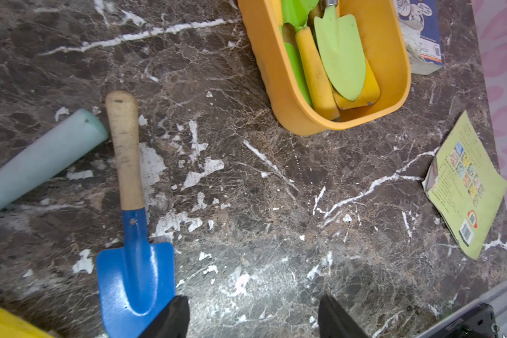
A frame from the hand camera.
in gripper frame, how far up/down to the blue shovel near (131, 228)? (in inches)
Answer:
down by 0.9 in
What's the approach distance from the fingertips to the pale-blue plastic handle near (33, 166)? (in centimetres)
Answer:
approximately 7.9 cm
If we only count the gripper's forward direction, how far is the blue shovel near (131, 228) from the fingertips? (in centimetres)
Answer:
approximately 8.3 cm
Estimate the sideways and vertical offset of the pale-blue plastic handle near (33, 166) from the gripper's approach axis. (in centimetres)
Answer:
left by 15.7 cm / up by 3.2 cm
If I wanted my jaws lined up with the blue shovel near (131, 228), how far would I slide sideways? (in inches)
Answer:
left by 4.0 in
